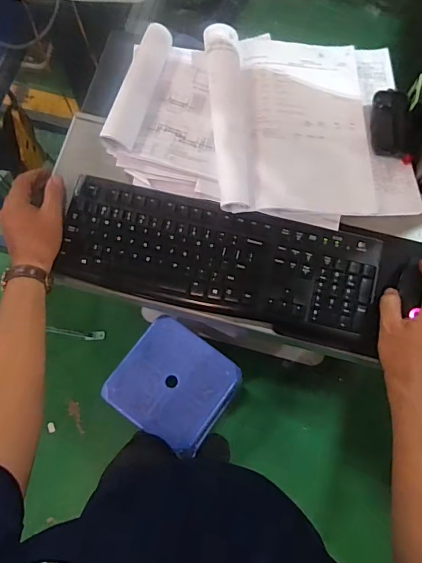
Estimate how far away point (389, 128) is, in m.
0.649
